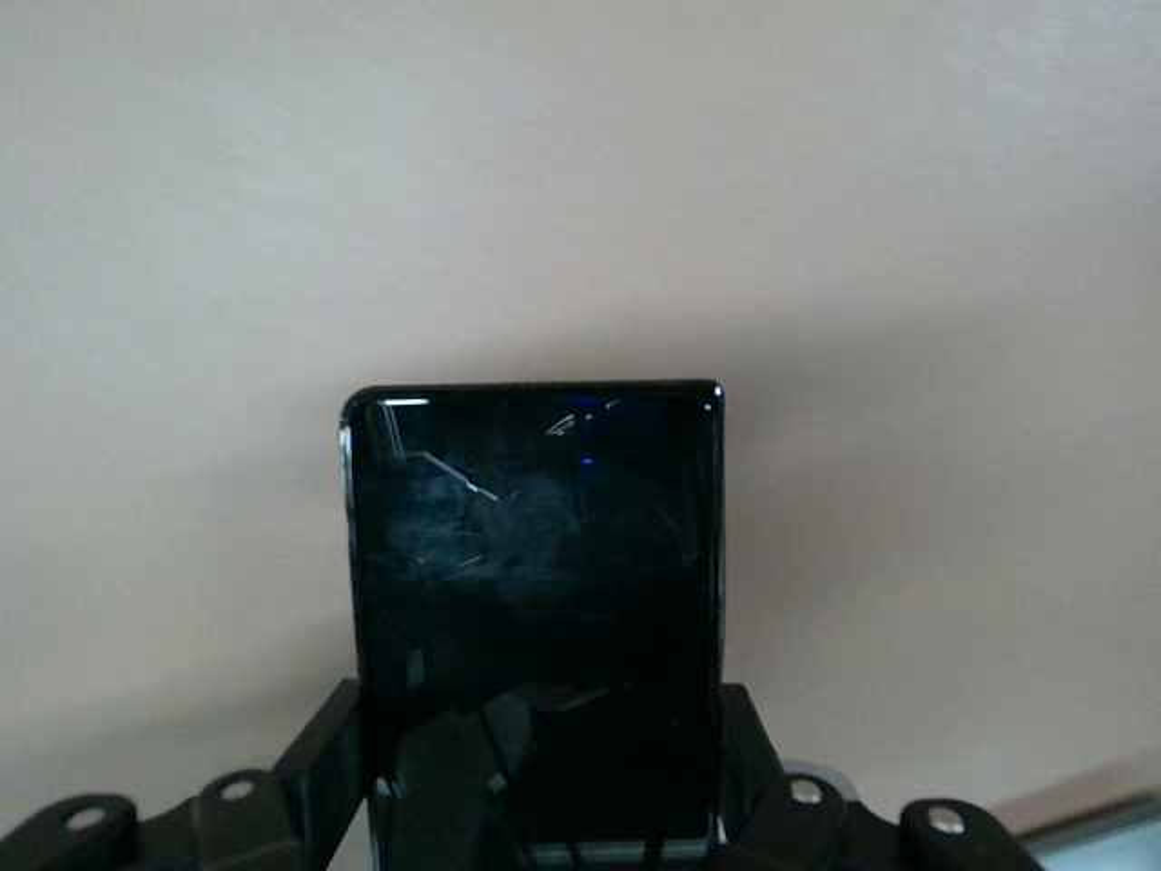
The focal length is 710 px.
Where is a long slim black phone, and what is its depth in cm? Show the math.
Pixel: (537, 521)
Endpoints: (356, 628), (721, 624)
Span in the image = sqrt((721 - 356)**2 + (628 - 624)**2) = 365 px
Actual span ~ 7.5 cm
Distance = focal length * actual span / span in the image = 710 * 7.5 / 365 = 14.6 cm
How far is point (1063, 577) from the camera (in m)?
0.247
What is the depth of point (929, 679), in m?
0.249
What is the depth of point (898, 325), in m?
0.218
